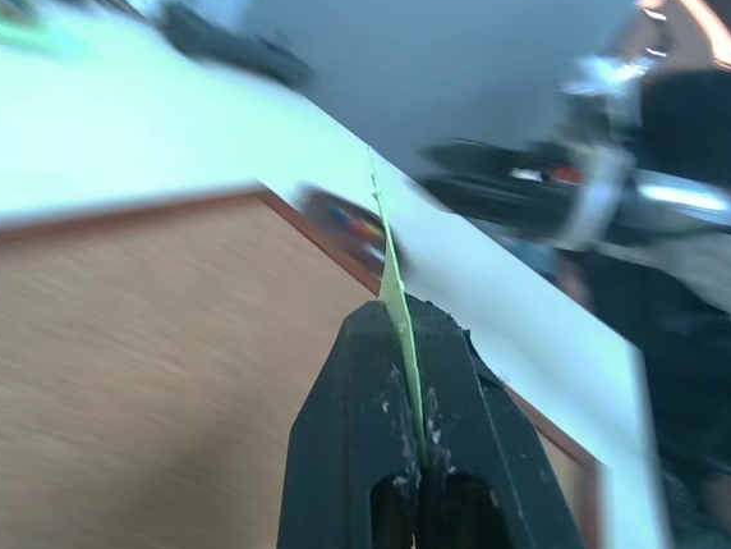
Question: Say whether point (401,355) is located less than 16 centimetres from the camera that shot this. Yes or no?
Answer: yes

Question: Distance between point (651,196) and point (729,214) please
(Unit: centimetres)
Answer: 5.3

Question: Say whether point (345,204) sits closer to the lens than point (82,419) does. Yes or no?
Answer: no

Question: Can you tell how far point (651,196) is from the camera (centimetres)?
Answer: 31.5

